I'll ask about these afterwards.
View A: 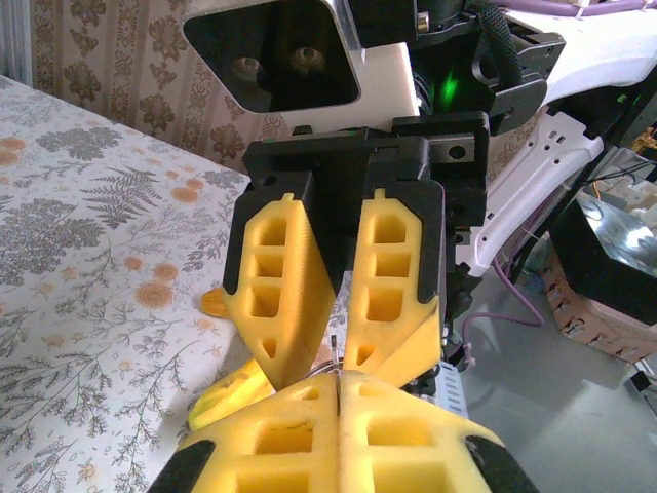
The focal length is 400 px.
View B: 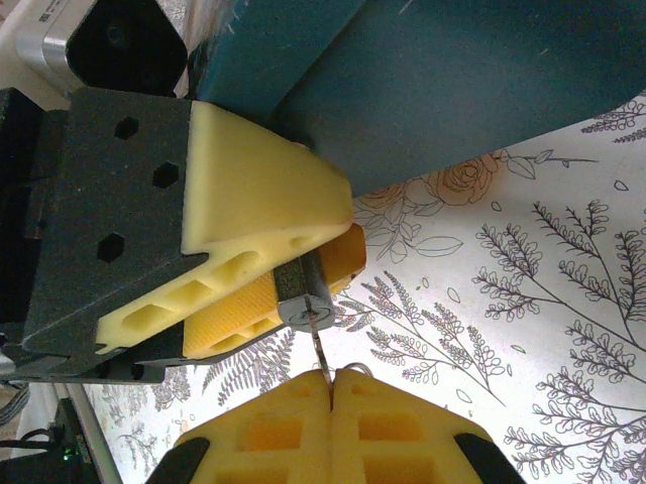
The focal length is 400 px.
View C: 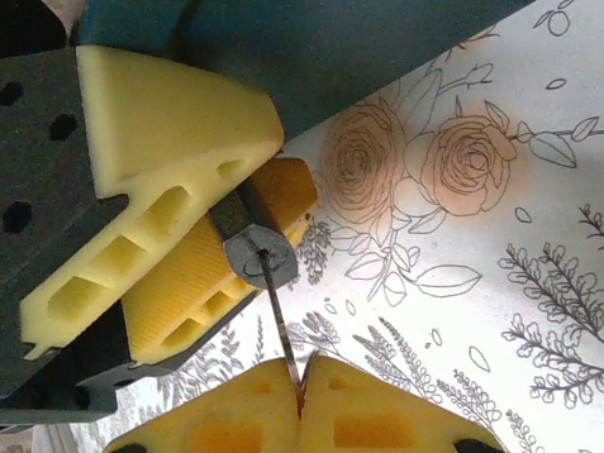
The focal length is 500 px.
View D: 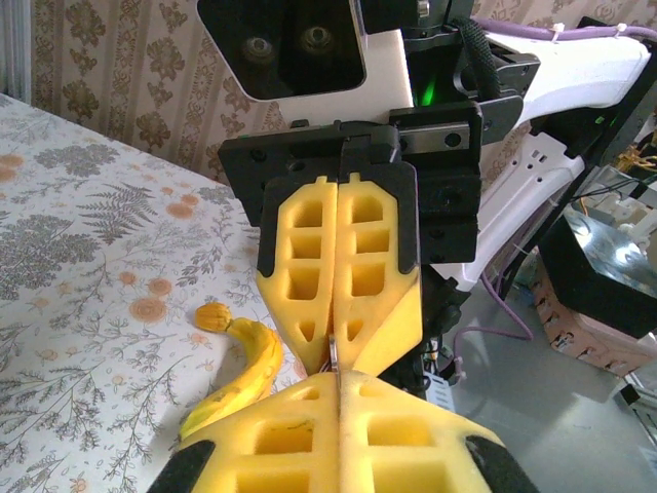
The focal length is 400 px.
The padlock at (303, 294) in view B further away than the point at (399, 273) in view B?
No
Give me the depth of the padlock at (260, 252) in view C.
I'd say 4.1 in.
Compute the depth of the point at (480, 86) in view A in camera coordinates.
The depth is 8.5 in.
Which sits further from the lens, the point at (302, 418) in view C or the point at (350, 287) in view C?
My answer is the point at (350, 287) in view C.
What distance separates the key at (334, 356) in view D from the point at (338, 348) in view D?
Roughly 0.1 in.
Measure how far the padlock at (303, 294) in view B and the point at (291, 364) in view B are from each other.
I'd say 5.2 in.
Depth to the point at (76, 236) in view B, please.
Depth: 3.1 in.
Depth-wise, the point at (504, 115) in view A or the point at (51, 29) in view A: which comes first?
The nearer one is the point at (504, 115) in view A.
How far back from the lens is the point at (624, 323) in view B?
About 4.5 in from the camera.
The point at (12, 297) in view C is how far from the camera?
It's about 3.1 in away.
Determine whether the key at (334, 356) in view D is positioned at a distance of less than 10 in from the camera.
Yes
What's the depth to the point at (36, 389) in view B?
Looks like 23.1 in.
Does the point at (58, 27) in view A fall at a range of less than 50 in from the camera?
Yes
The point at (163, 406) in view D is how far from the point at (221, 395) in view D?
I get 2.9 in.
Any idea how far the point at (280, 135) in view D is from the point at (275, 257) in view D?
That's roughly 2.1 in.
